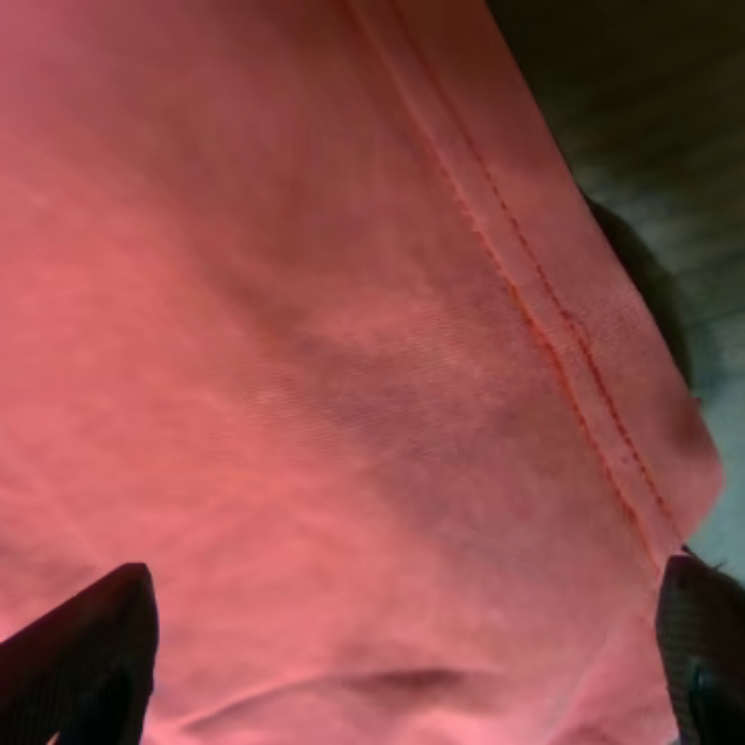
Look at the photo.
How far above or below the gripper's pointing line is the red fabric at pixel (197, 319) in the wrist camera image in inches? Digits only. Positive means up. 0.9
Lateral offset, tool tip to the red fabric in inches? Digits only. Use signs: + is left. 1.7
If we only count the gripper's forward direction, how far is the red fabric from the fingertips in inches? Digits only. 2.3
